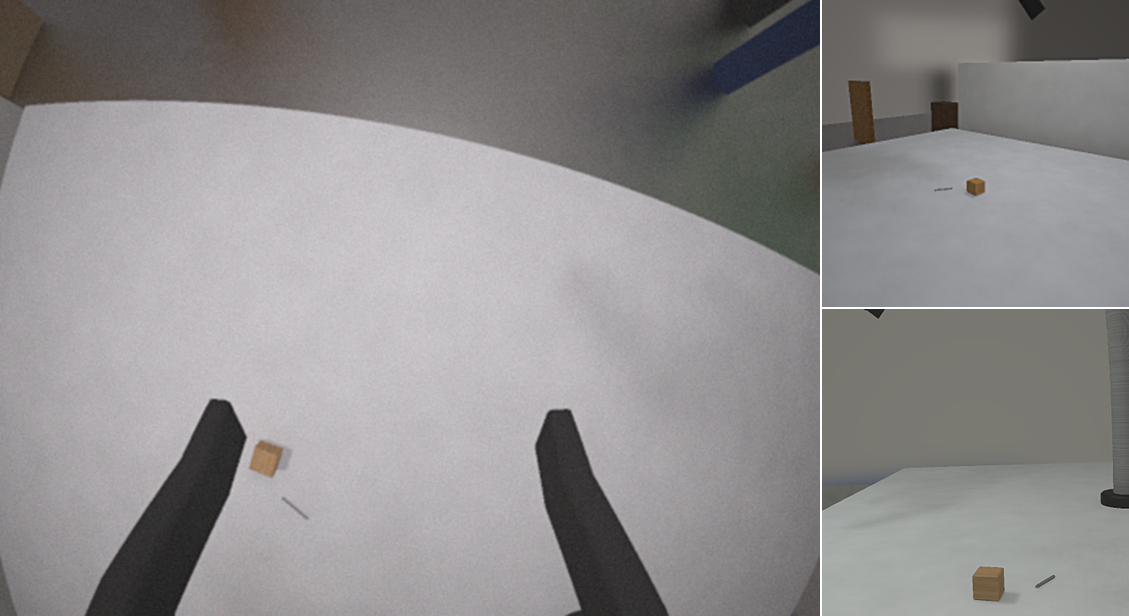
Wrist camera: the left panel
The estimated distance from the cube at pixel (x=265, y=458) to pixel (x=335, y=555) is 141 mm.
From where the picture was taken, the cube at pixel (x=265, y=458) is about 384 mm away.
In this image, the depth of pixel (x=280, y=566) is roughly 410 mm.
